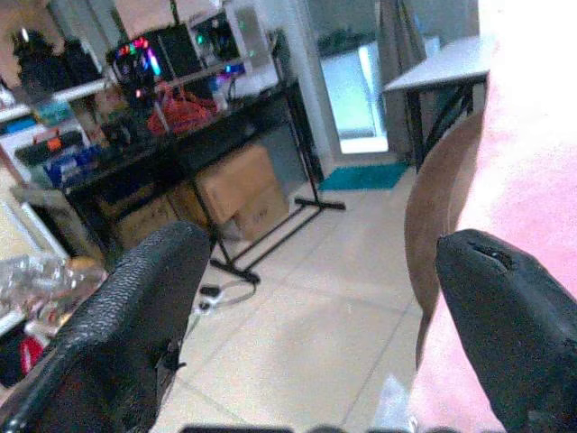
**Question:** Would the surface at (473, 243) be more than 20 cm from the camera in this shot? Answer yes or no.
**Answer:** no

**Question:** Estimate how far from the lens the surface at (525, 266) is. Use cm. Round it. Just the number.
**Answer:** 7

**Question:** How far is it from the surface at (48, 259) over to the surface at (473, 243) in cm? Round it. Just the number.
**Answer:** 177

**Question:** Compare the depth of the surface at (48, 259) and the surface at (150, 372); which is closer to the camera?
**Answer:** surface at (150, 372)

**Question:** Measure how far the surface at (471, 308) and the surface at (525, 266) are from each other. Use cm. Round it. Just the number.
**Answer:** 2

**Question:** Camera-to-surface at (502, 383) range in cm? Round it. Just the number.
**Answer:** 7

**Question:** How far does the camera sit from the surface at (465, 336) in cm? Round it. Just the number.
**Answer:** 9

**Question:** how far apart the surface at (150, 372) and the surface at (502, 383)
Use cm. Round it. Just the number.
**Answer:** 7

